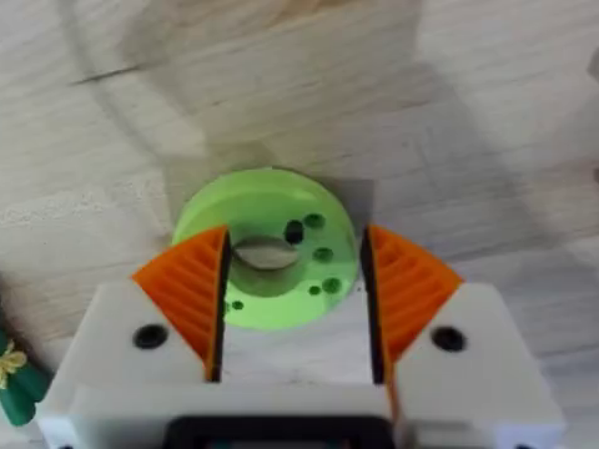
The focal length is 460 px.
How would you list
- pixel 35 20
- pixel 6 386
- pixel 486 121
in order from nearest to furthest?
pixel 35 20 → pixel 486 121 → pixel 6 386

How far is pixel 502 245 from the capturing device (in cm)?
23.7

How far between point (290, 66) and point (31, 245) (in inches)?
6.36

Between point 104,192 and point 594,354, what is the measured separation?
298 millimetres

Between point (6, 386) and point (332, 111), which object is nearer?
point (332, 111)

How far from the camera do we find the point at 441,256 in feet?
0.789

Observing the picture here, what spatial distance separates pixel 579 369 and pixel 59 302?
0.318 meters

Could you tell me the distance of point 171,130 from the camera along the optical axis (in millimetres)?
199

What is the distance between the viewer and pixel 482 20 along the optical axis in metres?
0.176

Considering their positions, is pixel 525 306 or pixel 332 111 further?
pixel 525 306

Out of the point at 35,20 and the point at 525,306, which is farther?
the point at 525,306

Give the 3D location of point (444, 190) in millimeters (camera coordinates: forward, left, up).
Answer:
(218, -69, 16)

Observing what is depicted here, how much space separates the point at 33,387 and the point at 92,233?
11.7 cm

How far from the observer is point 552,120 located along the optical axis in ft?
0.654

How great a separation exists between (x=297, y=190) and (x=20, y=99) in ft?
0.407

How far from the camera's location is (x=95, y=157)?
206 millimetres

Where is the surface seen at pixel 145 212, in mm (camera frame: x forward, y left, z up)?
(223, 76, 6)

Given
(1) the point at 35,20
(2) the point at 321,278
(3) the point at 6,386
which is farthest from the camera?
(3) the point at 6,386

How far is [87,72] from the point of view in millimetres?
185

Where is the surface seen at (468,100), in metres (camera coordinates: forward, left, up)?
(0.194, -0.071, 0.053)

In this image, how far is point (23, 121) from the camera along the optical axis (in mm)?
196

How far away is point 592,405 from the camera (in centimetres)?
31.4

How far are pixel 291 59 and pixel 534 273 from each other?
172mm
